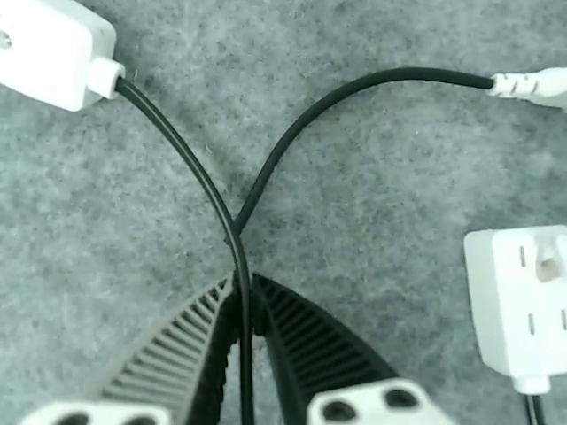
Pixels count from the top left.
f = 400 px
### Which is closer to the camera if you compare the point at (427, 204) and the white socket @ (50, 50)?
Depth-wise, of the point at (427, 204) and the white socket @ (50, 50), the nearer is the white socket @ (50, 50).

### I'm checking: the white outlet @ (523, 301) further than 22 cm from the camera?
no

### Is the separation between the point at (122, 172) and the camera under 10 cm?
no

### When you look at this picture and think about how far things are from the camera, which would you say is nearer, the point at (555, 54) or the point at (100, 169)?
In the comparison between the point at (555, 54) and the point at (100, 169), the closer to the camera is the point at (100, 169).

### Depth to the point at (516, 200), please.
The point at (516, 200) is at a depth of 15.5 cm.

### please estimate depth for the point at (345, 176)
By my estimate, the point at (345, 176) is 14.9 cm from the camera.

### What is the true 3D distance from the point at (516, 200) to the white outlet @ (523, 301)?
As the crow flies, the point at (516, 200) to the white outlet @ (523, 301) is 4.4 cm.

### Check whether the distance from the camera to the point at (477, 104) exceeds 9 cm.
yes

